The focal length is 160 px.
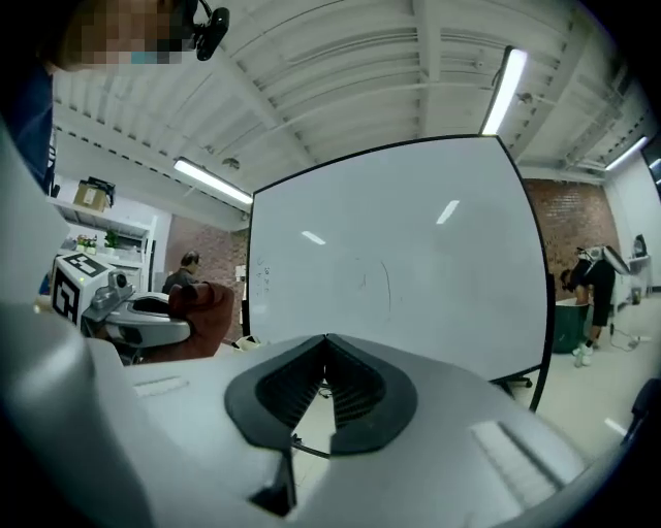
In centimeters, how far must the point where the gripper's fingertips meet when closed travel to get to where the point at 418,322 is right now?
43.0

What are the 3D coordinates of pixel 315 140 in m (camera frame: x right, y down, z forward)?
(-0.125, -1.392, 1.557)

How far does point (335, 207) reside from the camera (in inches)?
22.81

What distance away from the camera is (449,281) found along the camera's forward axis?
15.43 inches

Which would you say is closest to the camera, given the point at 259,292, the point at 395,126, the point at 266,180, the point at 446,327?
the point at 446,327

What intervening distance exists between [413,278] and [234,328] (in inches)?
123.71

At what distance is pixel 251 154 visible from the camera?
5.566 ft

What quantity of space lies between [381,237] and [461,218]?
0.908 ft

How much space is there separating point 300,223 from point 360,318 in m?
0.427

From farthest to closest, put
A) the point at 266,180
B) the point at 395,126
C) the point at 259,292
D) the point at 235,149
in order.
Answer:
the point at 266,180 → the point at 235,149 → the point at 395,126 → the point at 259,292

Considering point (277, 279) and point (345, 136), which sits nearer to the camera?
point (277, 279)

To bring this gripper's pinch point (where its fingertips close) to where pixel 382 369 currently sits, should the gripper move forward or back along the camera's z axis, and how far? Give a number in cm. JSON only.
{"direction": "back", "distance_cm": 4.3}

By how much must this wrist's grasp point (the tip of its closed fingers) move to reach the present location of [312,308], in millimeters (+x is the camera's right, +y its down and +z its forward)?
(-44, 120, 446)

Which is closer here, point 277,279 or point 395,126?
point 277,279

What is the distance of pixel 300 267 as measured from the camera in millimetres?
595

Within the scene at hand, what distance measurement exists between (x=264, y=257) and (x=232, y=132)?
5.891 ft

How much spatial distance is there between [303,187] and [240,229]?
2.815m

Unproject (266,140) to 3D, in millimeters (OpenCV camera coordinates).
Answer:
(-706, -1433, 1538)

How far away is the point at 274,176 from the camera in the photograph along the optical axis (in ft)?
7.058

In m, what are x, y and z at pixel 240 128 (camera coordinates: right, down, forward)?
(-0.962, -1.484, 1.310)

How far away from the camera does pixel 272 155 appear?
5.775 ft

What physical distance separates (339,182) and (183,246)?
5.076m

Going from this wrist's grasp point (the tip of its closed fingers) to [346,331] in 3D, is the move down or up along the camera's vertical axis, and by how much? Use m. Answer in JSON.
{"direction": "down", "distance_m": 0.179}

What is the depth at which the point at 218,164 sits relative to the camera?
1.743 meters

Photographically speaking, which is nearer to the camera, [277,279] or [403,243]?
[403,243]

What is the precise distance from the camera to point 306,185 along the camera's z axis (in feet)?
2.105

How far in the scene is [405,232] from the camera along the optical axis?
47.0 cm
